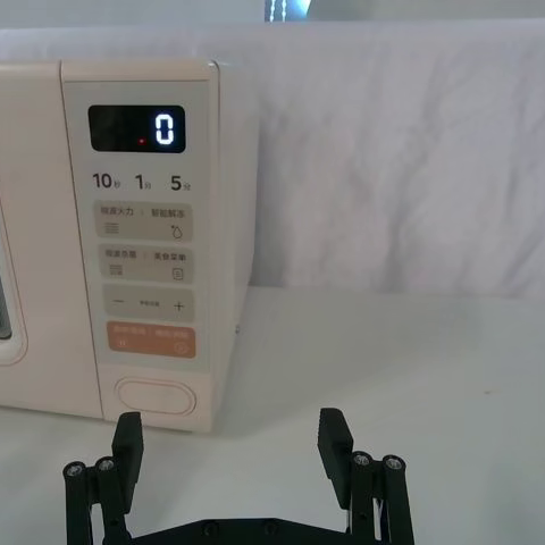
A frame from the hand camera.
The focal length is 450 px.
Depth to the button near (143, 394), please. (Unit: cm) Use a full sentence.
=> The z-distance from the camera to the button near (143, 394) is 30.8 cm.
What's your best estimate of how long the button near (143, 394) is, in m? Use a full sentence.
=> The maximum extent of the button near (143, 394) is roughly 0.057 m.
